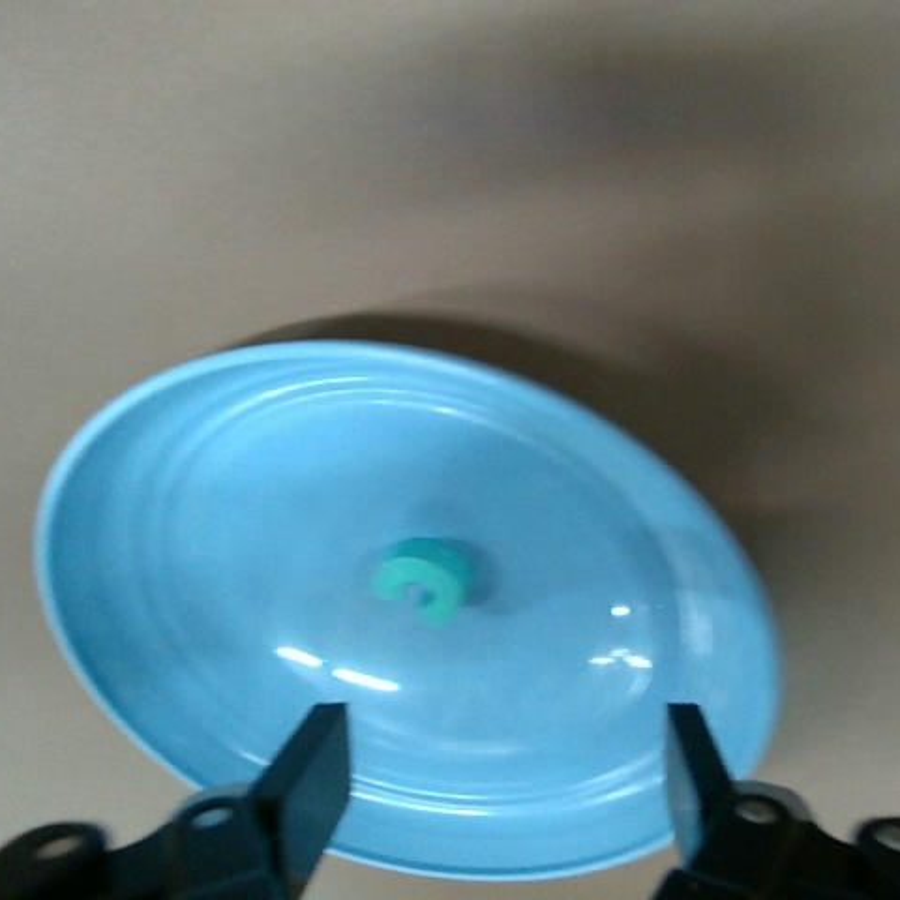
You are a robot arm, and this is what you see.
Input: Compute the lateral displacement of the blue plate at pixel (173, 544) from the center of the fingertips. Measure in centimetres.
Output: left by 9.7
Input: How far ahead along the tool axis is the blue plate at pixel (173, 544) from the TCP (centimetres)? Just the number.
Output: 4.3
